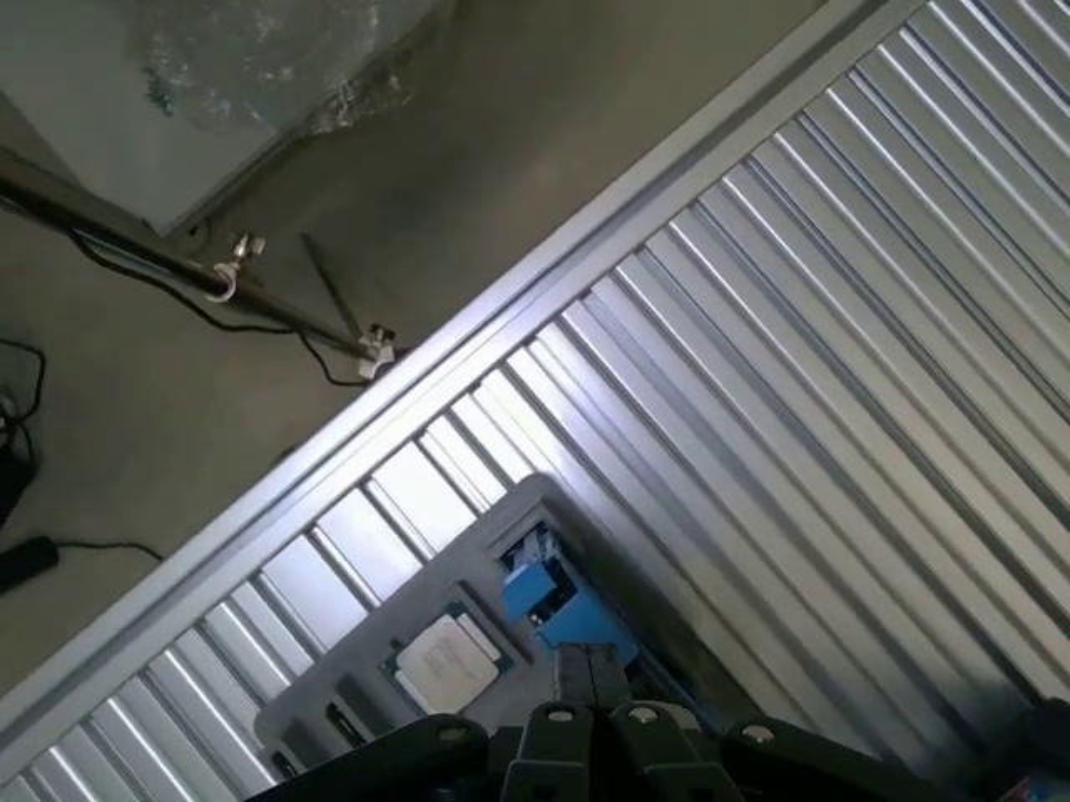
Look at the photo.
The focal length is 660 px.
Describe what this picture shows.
A black gripper reaches over a gray holder containing a processor chip and a blue part, set on a ribbed silver metal surface with a plain floor, a metal pole and cables beyond it.
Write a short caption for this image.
A robot gripper hovers over computer parts in a gray holder on a ribbed metal surface.
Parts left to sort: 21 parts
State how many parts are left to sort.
There are 21 parts left to sort.
How wide is the processor chip at (448, 657), for grasping purposes?
4.9cm
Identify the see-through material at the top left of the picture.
It is a crumpled sheet of clear plastic.
